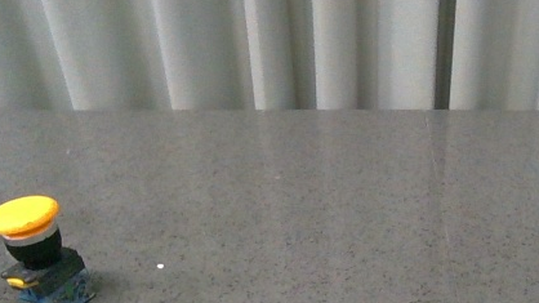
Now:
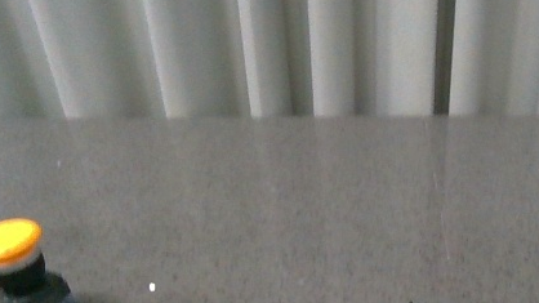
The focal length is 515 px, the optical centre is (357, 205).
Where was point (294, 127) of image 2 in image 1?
[298, 119]
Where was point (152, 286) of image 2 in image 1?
[161, 266]
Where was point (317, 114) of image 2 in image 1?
[320, 107]
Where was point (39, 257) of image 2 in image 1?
[56, 232]
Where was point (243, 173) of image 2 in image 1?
[247, 162]
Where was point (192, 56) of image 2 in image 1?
[198, 50]
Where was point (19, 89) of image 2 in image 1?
[28, 82]
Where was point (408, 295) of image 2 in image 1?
[408, 276]
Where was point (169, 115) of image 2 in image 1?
[175, 107]
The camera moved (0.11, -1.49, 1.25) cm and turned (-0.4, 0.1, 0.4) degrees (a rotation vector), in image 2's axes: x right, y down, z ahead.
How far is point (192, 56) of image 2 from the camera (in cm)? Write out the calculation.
In image 1: (198, 50)
Lens distortion: small
Without the rotation = (198, 50) rotated by (0.4, -0.1, -0.4) degrees = (196, 47)
Shift in y = 47 - 56 = -9 px, too small to triangulate
Depth ≈ 66.4 cm
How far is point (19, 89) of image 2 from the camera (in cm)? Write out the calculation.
In image 1: (28, 82)
Lens distortion: small
Without the rotation = (28, 82) rotated by (0.4, -0.1, -0.4) degrees = (25, 80)
Shift in y = 80 - 89 = -9 px, too small to triangulate
Depth ≈ 71.2 cm
